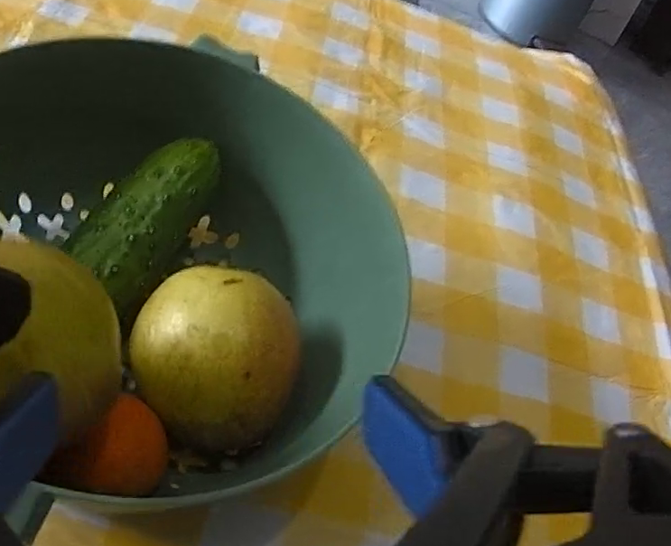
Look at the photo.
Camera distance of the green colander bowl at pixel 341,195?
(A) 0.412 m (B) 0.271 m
B
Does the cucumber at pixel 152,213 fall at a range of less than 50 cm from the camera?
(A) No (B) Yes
B
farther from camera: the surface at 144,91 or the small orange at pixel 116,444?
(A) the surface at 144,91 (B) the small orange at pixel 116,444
A
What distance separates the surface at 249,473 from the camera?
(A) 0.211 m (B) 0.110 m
A
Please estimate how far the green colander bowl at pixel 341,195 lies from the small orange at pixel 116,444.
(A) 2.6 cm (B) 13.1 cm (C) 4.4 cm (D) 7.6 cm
B
